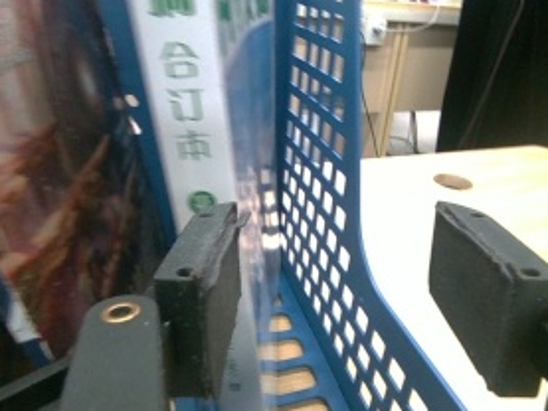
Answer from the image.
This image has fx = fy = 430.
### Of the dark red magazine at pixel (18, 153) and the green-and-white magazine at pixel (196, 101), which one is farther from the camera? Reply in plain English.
Between the green-and-white magazine at pixel (196, 101) and the dark red magazine at pixel (18, 153), the one lying at greater depth is the dark red magazine.

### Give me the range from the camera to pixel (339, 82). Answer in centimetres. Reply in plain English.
The distance from the camera to pixel (339, 82) is 21.5 centimetres.

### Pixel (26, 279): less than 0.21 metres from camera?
Yes.

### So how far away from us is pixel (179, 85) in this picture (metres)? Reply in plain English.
The z-distance from the camera to pixel (179, 85) is 0.096 metres.

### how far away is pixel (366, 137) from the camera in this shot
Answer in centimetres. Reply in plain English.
From the lens, pixel (366, 137) is about 182.4 centimetres away.

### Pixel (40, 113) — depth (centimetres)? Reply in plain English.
The depth of pixel (40, 113) is 14.9 centimetres.

